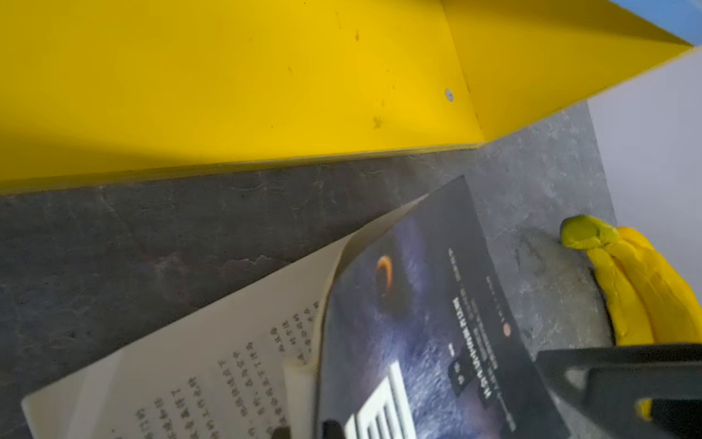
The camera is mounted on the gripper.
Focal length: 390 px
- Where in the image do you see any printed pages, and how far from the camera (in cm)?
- column 193, row 426, 14.0 cm
